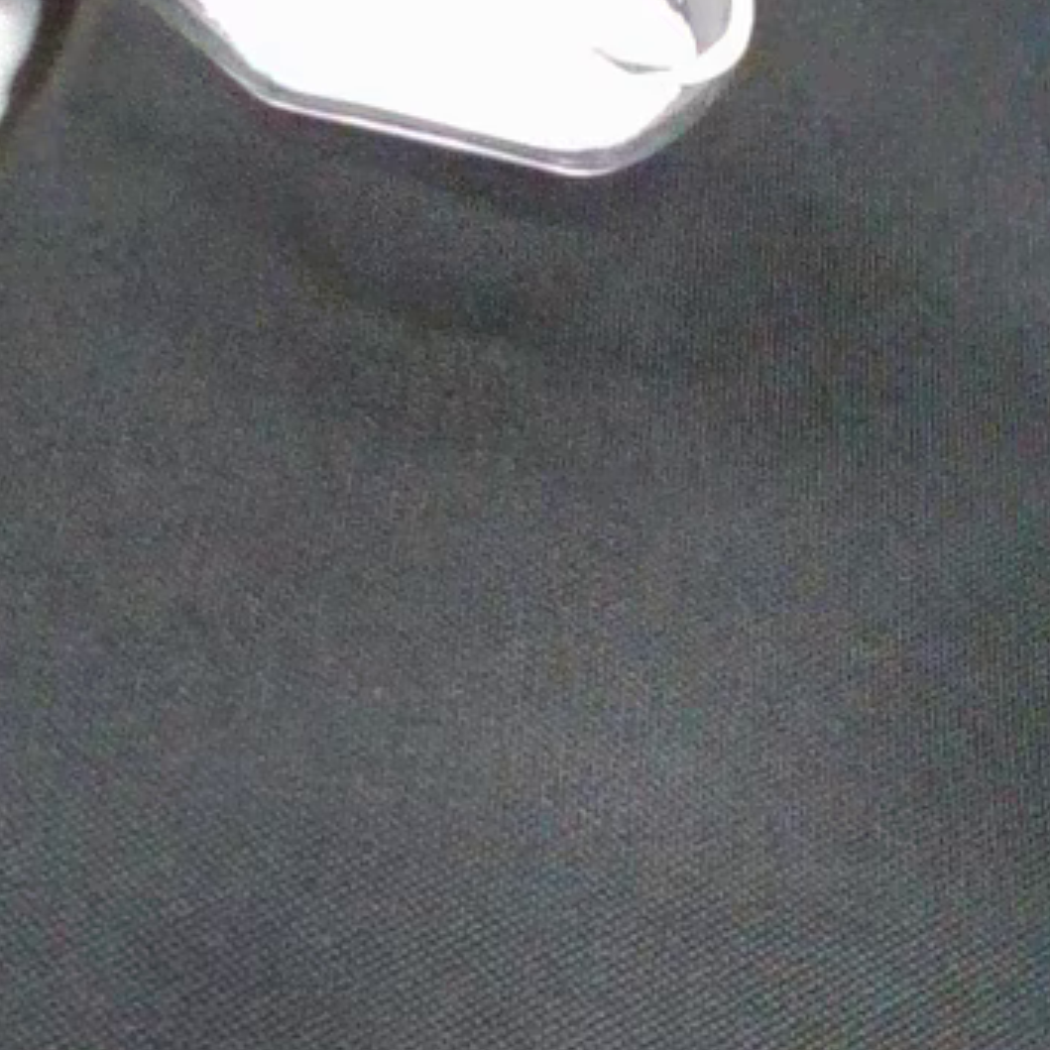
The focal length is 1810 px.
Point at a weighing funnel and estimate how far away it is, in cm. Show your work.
Pixel: (471, 40)
Edge pixels: (212, 62), (739, 62)
Apparent span = 739 - 212 = 527 px
True span ~ 5.4 cm
Depth = focal length * true span / apparent span = 1810 * 5.4 / 527 = 18.5 cm
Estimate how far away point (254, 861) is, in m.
0.15
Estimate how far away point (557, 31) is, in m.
0.19
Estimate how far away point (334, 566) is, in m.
0.17
